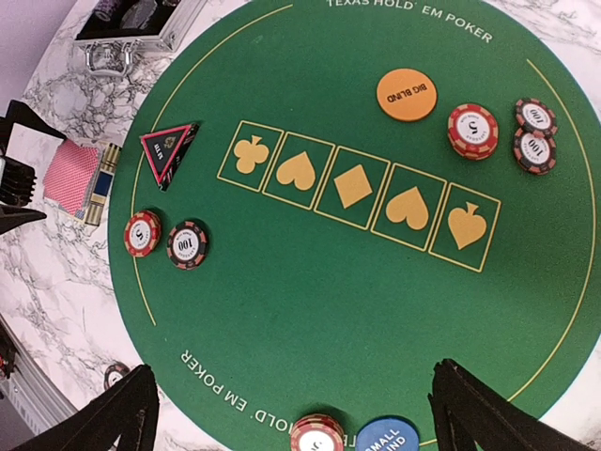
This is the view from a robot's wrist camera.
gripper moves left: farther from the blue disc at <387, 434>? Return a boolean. True
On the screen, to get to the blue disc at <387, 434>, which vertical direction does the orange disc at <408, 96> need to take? Down
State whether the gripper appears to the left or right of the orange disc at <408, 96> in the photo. Left
